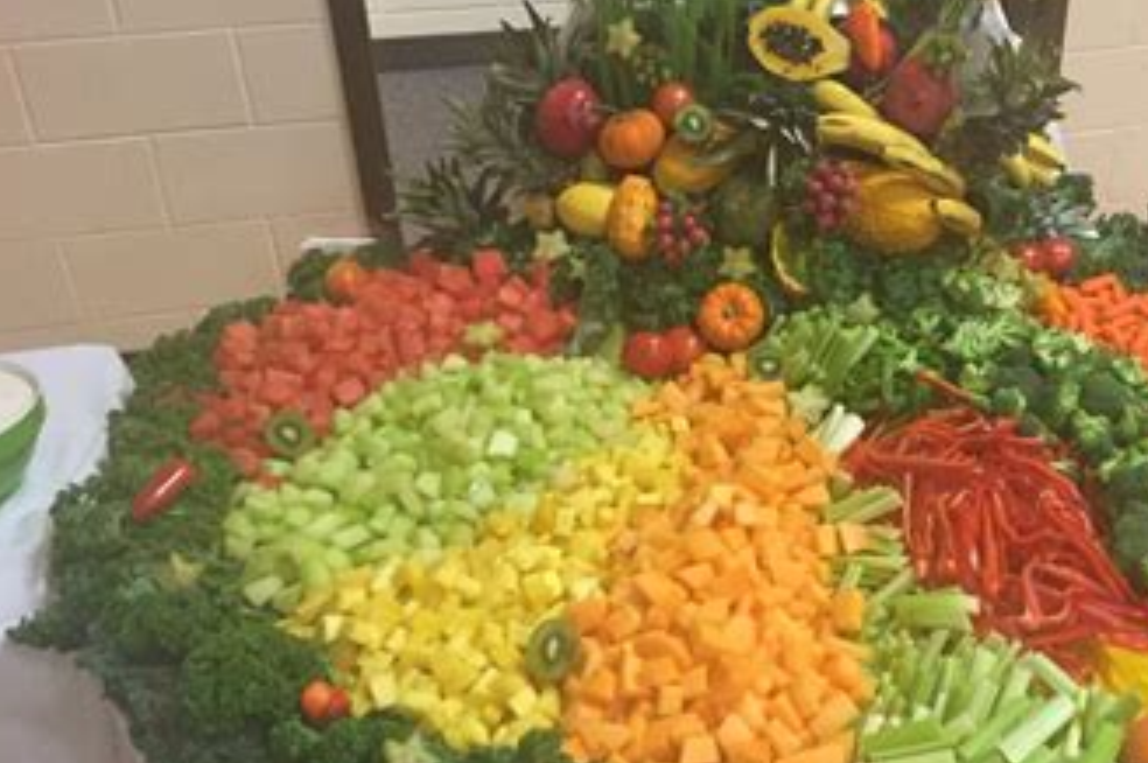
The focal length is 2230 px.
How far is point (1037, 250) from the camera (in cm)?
255.9
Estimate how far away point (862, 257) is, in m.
2.478
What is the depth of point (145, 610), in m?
2.014
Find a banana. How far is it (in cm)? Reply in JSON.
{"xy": [890, 148], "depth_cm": 243.2}
